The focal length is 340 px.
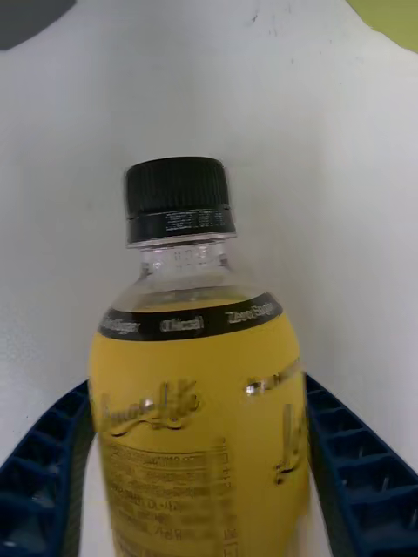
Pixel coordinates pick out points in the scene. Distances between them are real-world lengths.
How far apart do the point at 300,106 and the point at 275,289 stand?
71 mm

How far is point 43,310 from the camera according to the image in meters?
0.14

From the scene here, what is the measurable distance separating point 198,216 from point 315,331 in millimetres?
78

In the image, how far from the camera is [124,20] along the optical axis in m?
0.12

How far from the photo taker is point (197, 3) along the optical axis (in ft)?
0.41

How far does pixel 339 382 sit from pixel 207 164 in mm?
105

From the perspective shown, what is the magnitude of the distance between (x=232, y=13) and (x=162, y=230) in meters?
0.10

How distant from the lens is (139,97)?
0.13m

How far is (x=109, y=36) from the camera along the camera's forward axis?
12.5 centimetres

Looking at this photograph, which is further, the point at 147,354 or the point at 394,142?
the point at 394,142

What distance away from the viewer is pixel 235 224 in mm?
134

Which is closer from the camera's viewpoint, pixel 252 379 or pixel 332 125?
pixel 252 379

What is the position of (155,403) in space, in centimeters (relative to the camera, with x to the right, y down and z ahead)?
(-1.2, 2.9, 8.1)

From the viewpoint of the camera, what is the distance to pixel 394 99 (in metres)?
0.13

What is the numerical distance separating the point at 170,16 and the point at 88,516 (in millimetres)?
204

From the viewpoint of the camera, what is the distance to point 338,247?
0.449 ft

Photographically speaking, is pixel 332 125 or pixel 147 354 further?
pixel 332 125

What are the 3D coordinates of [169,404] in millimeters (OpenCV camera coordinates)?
(-9, 29, 80)

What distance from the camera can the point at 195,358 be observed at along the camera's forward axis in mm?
81

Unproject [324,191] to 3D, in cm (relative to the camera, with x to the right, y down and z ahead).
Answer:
(4.6, -3.5, 13.4)

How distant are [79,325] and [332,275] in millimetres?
103
